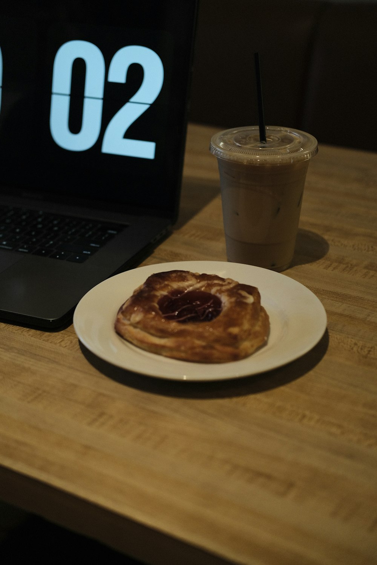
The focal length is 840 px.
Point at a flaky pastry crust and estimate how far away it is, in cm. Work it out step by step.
Location: (189, 334)
Endpoints: (117, 315), (268, 324)
Apparent size = sqrt((268 - 117)^2 + (324 - 315)^2) = 151 px
Real size ≈ 11.3 cm
Depth = focal length * real size / apparent size = 840 * 11.3 / 151 = 62.9 cm
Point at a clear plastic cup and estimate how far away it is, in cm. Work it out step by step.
Location: (261, 191)
Endpoints: (260, 266), (267, 126)
Apparent size = sqrt((267 - 260)^2 + (266 - 126)^2) = 140 px
Real size ≈ 12.4 cm
Depth = focal length * real size / apparent size = 840 * 12.4 / 140 = 74.4 cm
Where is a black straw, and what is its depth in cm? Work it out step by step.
Location: (260, 101)
Endpoints: (256, 53), (262, 142)
Apparent size = sqrt((262 - 256)^2 + (142 - 53)^2) = 89 px
Real size ≈ 7.8 cm
Depth = focal length * real size / apparent size = 840 * 7.8 / 89 = 73.6 cm
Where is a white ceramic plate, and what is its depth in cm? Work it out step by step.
Location: (275, 298)
Endpoints: (73, 325), (326, 320)
Apparent size = sqrt((326 - 73)^2 + (325 - 320)^2) = 253 px
Real size ≈ 19.4 cm
Depth = focal length * real size / apparent size = 840 * 19.4 / 253 = 64.4 cm
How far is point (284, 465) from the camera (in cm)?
54.9
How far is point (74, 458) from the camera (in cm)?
55.4
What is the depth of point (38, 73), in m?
0.895
